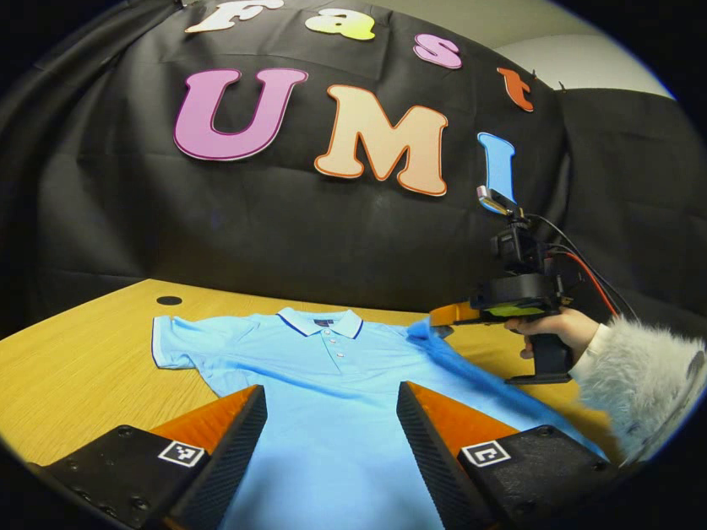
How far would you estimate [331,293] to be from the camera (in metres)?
0.628

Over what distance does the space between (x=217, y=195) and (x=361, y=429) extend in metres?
0.579

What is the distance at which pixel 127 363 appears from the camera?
8.60 inches

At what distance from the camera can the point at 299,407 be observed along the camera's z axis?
23.4 centimetres

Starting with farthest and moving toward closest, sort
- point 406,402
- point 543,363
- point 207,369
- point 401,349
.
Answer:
1. point 401,349
2. point 207,369
3. point 543,363
4. point 406,402

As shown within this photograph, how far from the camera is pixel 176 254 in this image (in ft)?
1.775

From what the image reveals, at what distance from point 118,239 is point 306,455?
0.690 meters

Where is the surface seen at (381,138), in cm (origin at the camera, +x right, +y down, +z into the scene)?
(7.2, -34.6, 58.6)

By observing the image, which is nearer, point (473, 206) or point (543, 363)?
point (543, 363)

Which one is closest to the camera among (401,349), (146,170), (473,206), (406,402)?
(406,402)

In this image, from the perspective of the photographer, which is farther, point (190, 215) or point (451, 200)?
point (451, 200)

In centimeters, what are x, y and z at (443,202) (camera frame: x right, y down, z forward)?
(22.6, -18.0, 63.7)

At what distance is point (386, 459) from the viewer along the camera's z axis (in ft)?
0.564

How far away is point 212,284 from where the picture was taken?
573 millimetres

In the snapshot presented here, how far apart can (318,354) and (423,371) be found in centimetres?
15.1

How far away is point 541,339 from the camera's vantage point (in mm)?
236

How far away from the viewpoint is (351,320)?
50.0 cm

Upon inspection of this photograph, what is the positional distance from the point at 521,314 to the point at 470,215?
1.559ft

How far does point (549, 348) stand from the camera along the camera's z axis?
222 millimetres

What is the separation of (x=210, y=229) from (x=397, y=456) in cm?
59.1

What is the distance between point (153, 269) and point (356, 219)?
520 millimetres

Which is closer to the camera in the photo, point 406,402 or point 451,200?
point 406,402

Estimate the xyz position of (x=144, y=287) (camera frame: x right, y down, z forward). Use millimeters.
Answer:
(-475, 53, 482)
